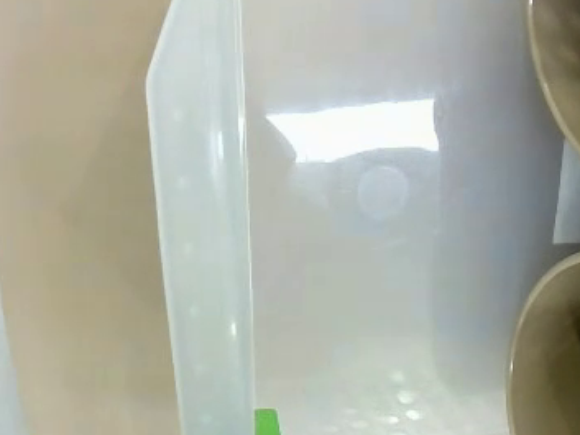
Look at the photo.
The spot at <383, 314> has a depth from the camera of 21 centimetres.
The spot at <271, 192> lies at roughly 19 centimetres from the camera.
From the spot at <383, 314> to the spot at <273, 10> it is 11 centimetres.
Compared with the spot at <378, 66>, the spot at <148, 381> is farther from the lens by 4 centimetres.
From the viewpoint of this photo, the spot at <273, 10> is 18 centimetres away.
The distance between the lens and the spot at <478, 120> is 19 centimetres.
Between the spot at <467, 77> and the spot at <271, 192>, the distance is 8 centimetres.
